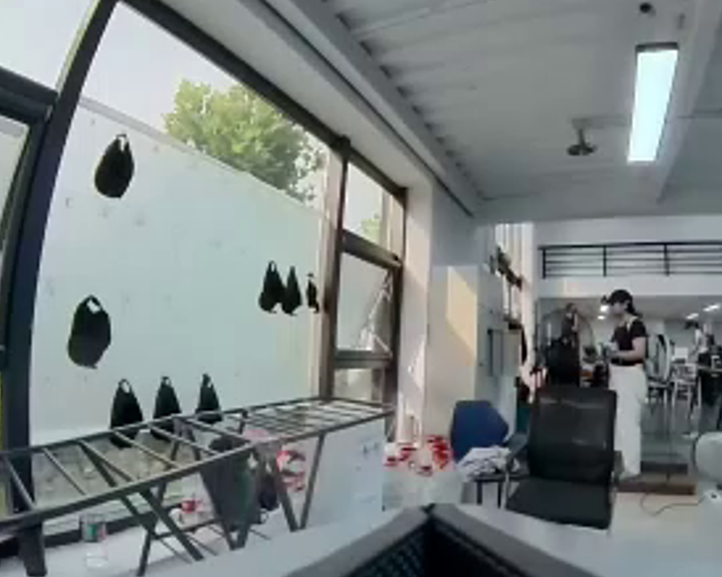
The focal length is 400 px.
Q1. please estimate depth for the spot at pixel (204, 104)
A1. 1.82 metres.

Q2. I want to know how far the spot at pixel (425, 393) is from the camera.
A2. 3.05 metres.

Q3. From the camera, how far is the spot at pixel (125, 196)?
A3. 1.50 metres.

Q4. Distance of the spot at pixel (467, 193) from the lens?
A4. 3.91 metres.

